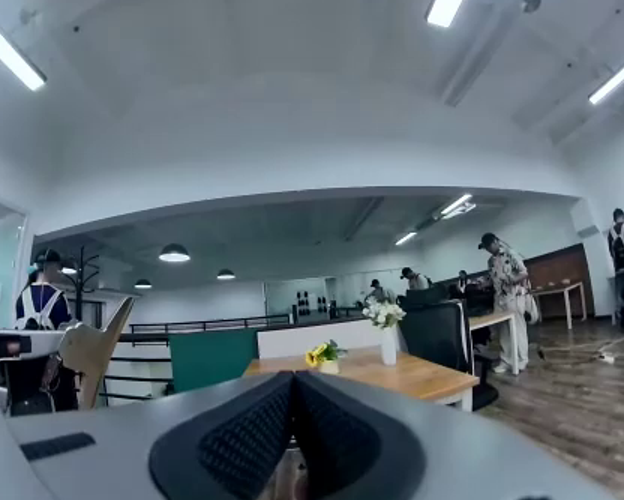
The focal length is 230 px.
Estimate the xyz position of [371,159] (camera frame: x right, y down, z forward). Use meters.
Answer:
(0.592, -0.893, 2.157)

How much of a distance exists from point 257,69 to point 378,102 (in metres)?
1.47

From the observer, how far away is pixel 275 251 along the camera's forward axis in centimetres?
669.5

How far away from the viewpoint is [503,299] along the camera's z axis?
7.412ft

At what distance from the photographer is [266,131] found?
2153 mm

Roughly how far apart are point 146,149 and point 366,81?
8.874 feet

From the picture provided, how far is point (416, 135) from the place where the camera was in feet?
7.58

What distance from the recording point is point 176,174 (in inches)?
76.77

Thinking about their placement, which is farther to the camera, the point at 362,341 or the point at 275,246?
the point at 275,246

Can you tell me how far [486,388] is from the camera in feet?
3.88

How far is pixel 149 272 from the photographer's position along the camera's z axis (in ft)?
20.48

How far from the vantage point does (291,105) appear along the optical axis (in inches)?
89.21

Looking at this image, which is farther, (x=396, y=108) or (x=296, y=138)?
(x=396, y=108)

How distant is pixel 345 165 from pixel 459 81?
2023mm

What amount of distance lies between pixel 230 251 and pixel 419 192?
18.647 feet

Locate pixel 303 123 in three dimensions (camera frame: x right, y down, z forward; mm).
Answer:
(-72, -1321, 2214)

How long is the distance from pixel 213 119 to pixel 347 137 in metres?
1.44

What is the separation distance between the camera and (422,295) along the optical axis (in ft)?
5.61

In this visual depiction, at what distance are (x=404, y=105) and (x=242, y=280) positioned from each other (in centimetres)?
574.5

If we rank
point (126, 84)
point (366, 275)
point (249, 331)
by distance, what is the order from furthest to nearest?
point (366, 275) > point (126, 84) > point (249, 331)

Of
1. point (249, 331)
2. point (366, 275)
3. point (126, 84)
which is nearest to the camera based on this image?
point (249, 331)

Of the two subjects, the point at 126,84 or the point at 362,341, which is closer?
the point at 362,341

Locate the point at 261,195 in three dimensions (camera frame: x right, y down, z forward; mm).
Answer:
(-451, -494, 1996)
